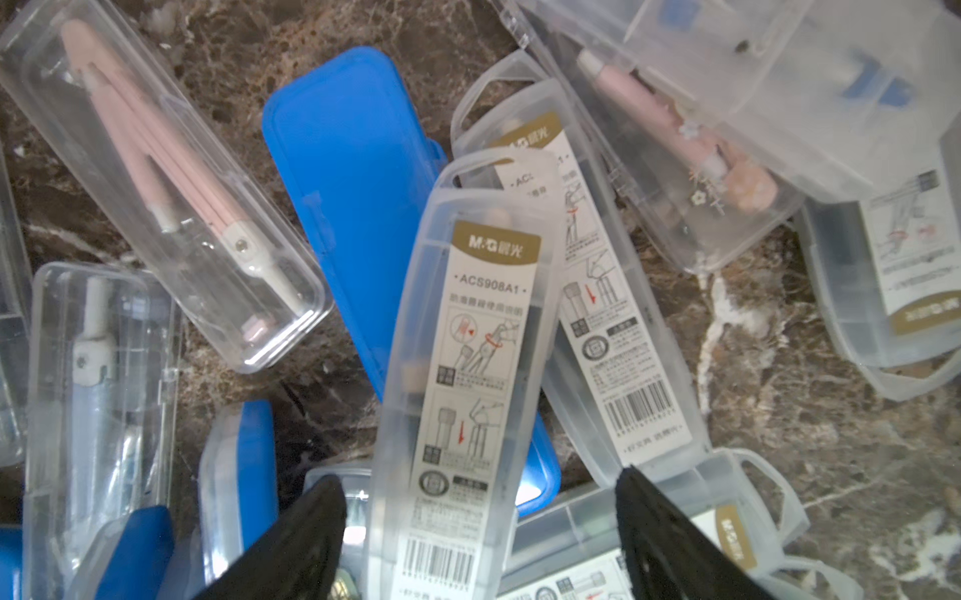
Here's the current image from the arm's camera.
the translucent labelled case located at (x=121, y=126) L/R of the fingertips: left
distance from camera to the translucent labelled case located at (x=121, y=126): 12 cm
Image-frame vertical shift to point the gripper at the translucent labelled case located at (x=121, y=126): up
